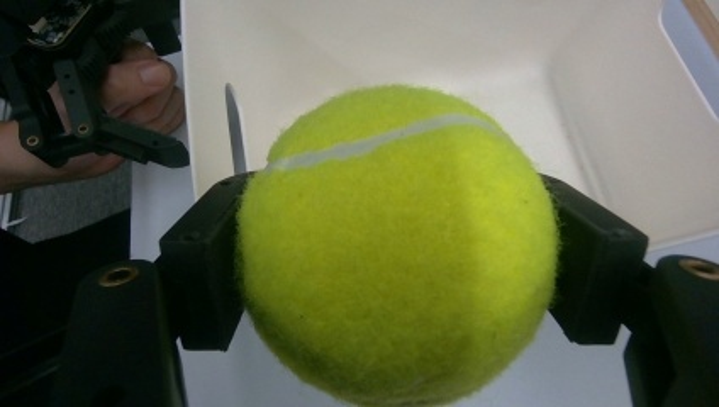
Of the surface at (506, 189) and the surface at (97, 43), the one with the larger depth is the surface at (97, 43).
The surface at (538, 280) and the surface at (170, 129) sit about 304mm from each other.
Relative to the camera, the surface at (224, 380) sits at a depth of 248mm.
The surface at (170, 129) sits 297mm from the camera.
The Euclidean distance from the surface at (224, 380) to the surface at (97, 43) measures 226mm.
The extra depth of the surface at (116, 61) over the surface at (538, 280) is 169mm.
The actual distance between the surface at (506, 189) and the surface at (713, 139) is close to 210mm.
